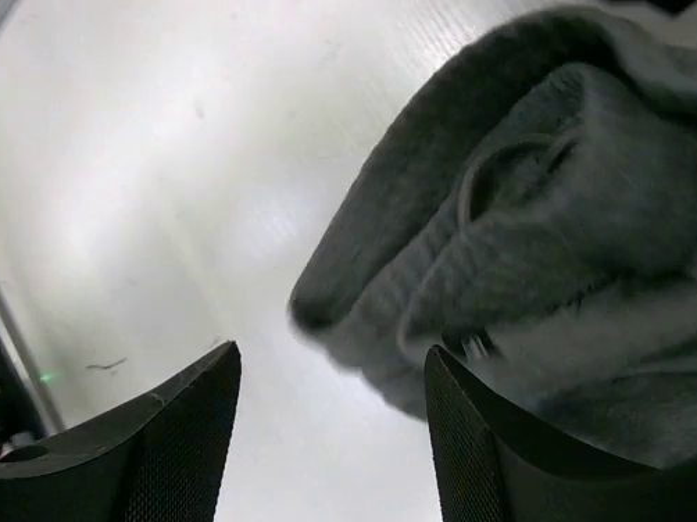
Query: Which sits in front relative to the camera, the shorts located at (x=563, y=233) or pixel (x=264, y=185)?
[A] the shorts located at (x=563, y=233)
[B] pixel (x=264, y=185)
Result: [A] the shorts located at (x=563, y=233)
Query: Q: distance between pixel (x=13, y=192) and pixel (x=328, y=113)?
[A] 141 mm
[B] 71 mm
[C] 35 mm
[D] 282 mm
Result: [D] 282 mm
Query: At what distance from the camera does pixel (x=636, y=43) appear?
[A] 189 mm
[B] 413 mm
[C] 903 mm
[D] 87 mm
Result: [A] 189 mm
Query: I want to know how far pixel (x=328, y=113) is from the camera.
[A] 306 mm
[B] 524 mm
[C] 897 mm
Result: [A] 306 mm
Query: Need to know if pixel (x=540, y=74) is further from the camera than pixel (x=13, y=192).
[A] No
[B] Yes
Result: [A] No
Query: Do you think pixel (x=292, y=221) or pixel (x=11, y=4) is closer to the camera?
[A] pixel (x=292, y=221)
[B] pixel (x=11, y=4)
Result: [A] pixel (x=292, y=221)
